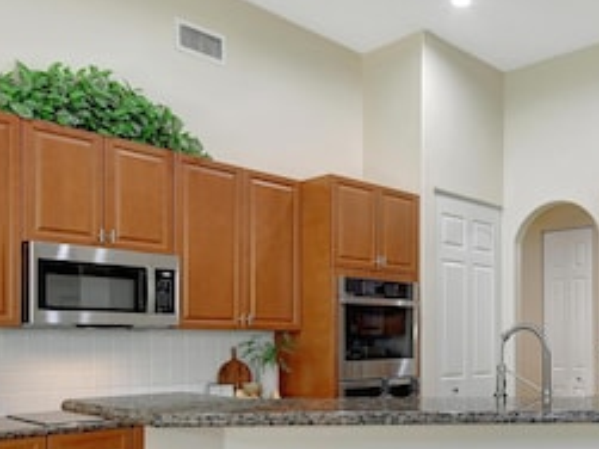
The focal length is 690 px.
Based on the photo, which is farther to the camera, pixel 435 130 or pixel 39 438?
pixel 435 130

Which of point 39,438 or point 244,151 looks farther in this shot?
point 244,151

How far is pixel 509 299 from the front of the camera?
573 cm

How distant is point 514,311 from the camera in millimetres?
5732

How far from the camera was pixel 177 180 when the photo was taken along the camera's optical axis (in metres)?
4.24

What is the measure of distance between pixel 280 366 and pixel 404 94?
7.49 feet

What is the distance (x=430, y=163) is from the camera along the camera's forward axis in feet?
17.4

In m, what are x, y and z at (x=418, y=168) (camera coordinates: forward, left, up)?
(5.23, -0.92, 0.41)

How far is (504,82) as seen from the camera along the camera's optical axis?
6045 millimetres

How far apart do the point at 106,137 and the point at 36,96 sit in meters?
0.35

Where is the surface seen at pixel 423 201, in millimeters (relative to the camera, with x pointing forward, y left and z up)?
(5185, -954, 164)

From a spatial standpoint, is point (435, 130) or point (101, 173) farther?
point (435, 130)

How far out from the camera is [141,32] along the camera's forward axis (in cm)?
468

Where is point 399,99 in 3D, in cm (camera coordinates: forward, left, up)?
(548, -81, 95)

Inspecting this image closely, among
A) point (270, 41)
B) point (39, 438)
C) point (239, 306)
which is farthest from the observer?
point (270, 41)

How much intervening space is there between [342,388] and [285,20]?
270 centimetres

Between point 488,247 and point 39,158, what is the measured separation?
3.44m

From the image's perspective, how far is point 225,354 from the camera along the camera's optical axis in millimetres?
4692

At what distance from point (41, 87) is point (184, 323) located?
4.62ft

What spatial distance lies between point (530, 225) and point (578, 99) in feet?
3.85

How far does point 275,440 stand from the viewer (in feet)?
7.32

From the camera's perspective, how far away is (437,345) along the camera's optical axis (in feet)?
16.9

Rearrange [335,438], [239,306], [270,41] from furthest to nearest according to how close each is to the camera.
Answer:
[270,41], [239,306], [335,438]
